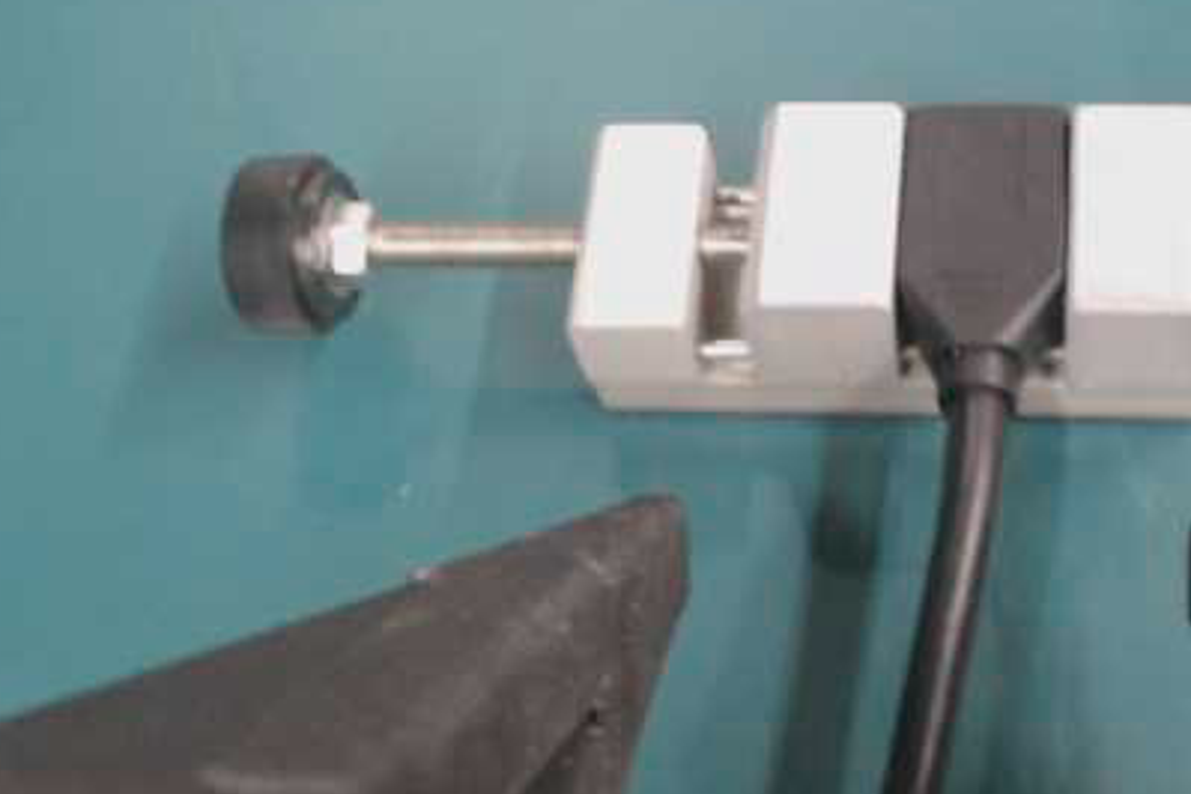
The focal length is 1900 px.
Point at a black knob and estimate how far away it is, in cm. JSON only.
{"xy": [282, 204], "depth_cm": 18.0}
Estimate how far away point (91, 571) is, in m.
0.189
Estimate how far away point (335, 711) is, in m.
0.090
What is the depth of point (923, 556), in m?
0.183
